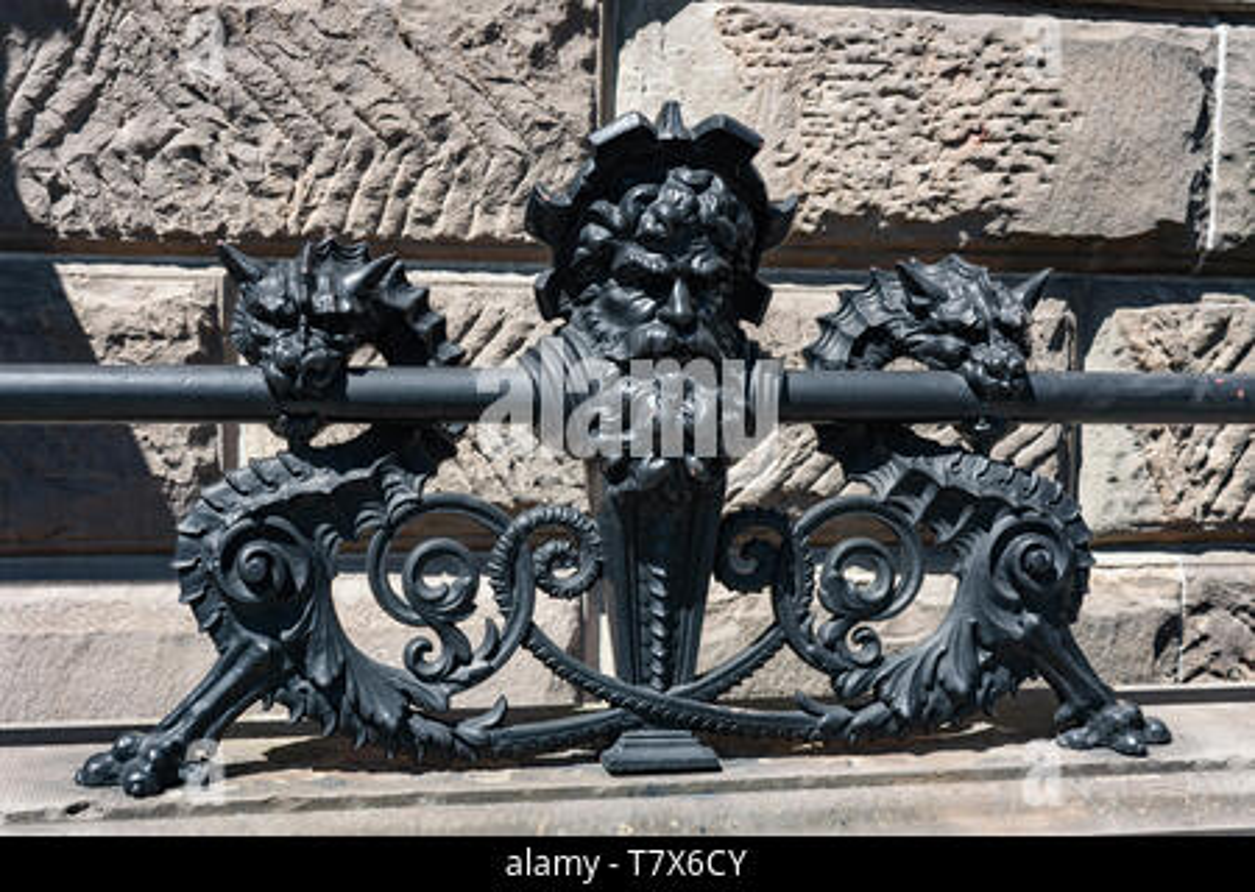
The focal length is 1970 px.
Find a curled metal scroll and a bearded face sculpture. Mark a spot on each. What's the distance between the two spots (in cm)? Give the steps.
Curled metal scroll: at (444, 595), depth ≈ 204.6 cm
Bearded face sculpture: at (659, 241), depth ≈ 202.7 cm
Gap in the image plane ≈ 42.7 cm
Depth gap = 204.6 − 202.7 = 1.9 cm
Total distance = √(gap in the image plane² + depth gap²) = √(42.7² + 1.9²) = 42.7 cm
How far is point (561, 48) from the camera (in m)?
2.650
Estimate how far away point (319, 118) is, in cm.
258.7
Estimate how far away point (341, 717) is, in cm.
203.2
